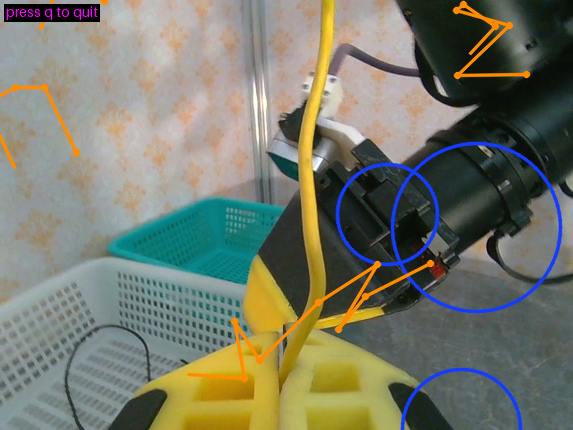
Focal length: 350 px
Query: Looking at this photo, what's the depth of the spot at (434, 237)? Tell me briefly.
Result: Looks like 0.144 metres.
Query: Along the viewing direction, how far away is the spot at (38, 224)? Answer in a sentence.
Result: It's roughly 0.469 metres from the lens.
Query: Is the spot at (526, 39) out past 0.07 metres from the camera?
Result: Yes.
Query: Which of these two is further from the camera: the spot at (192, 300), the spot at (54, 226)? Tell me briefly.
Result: the spot at (54, 226)
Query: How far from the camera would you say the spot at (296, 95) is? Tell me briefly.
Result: Roughly 0.760 metres.
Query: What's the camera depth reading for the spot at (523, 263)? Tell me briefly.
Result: About 0.629 metres from the camera.
